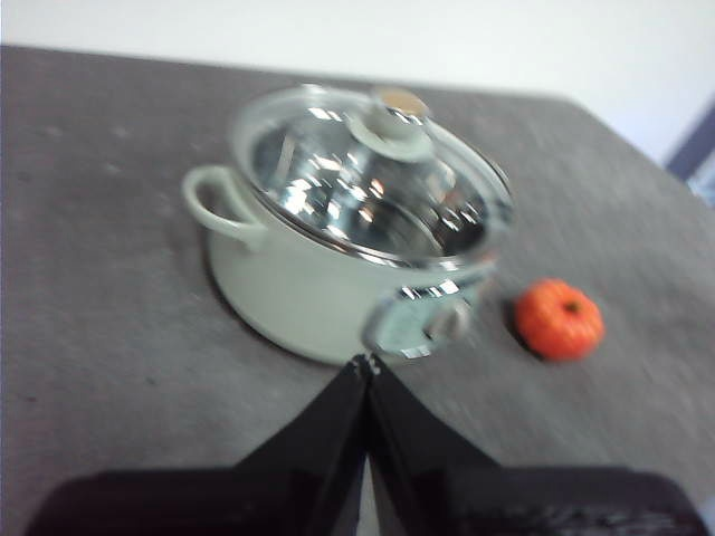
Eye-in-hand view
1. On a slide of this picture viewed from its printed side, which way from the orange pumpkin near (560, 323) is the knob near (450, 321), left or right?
left
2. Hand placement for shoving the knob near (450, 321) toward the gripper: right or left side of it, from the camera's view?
right
